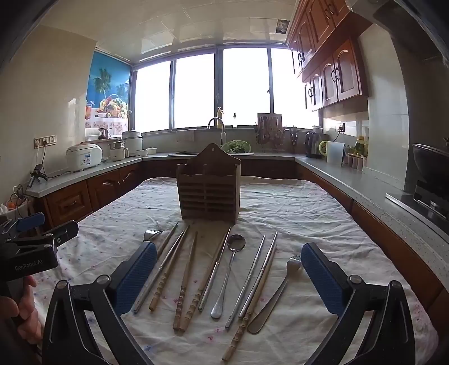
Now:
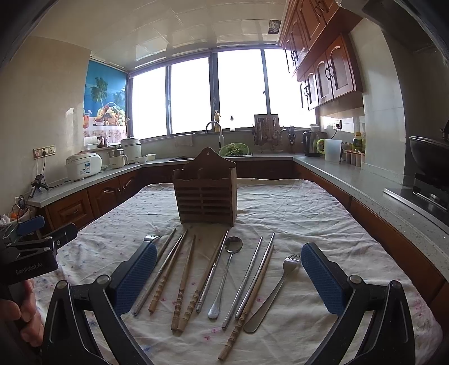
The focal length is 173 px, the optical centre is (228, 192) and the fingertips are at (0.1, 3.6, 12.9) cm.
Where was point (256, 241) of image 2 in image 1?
[259, 240]
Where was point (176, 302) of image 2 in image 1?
[178, 300]
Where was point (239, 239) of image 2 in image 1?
[242, 237]
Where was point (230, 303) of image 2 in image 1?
[233, 302]
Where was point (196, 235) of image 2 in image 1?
[198, 232]
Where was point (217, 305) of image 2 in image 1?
[220, 305]
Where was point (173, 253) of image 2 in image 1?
[174, 249]
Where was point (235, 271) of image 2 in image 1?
[237, 269]
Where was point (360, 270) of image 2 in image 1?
[362, 273]
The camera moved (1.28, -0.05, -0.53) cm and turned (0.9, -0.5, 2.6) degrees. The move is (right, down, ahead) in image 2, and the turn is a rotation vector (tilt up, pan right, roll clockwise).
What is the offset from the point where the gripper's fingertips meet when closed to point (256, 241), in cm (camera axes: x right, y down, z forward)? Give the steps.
Match in image 1: (259, 240)
Lens distortion: small
With the camera's turn undone = (259, 240) rotated by (-0.9, 0.5, -2.6) degrees = (263, 242)
Parallax in x = 263 - 256 = 7 px, too small to triangulate
Depth by eye ≈ 34.2 cm
Right of the camera ≈ 5.8 cm
Down from the camera ≈ 10.0 cm
From the fingertips = (right, down, depth) - fingertips = (5.8, 10.0, 34.2) - (0.1, 3.6, 12.9) = (5.7, 6.4, 21.3) cm
Would closing now pinch that exact spot? no
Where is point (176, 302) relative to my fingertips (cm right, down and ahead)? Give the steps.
Match in image 1: (178, 300)
Lens distortion: too large to triangulate
Depth by eye ≈ 19.7 cm
Right of the camera ≈ -7.1 cm
Down from the camera ≈ 15.2 cm
From the fingertips = (right, down, depth) - fingertips = (-7.1, 15.2, 19.7) - (0.1, 3.6, 12.9) = (-7.2, 11.6, 6.8) cm
Would closing now pinch that exact spot? no
